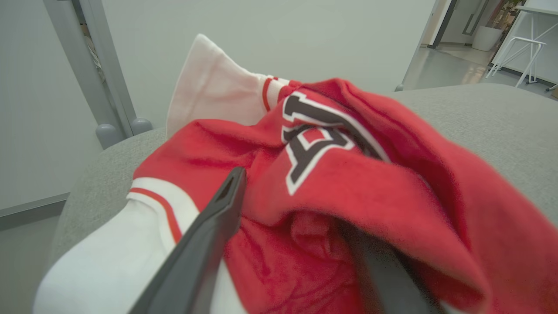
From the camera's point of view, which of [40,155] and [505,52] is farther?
[505,52]

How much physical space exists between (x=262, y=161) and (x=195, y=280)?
0.067 meters

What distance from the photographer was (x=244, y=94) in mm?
140

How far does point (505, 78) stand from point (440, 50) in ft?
3.777

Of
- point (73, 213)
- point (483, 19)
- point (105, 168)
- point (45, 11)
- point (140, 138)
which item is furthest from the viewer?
point (483, 19)

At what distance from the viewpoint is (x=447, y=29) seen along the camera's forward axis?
329.4 cm

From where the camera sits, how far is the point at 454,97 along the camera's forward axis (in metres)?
0.428

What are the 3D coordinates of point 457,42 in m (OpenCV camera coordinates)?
(3.087, -1.960, 3.560)

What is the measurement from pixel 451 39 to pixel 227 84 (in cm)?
482.2

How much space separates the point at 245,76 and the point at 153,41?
404 millimetres

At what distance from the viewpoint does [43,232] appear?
19.37 inches

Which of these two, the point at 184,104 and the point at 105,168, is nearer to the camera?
the point at 184,104

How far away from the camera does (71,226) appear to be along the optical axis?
17.6 centimetres

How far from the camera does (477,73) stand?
2538 mm

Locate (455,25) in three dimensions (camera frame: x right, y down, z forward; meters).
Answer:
(2.812, -2.071, 3.269)

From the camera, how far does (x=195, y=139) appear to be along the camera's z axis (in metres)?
0.145

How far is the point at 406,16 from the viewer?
700 millimetres

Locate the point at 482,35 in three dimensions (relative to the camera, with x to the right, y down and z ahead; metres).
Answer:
(3.367, -1.996, 3.350)

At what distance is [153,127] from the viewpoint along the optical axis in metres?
0.515

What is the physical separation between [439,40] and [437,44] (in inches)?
2.35

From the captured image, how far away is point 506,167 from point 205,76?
34.2cm

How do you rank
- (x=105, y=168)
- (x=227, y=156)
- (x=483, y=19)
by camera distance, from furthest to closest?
(x=483, y=19) → (x=105, y=168) → (x=227, y=156)

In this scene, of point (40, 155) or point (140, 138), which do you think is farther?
point (40, 155)
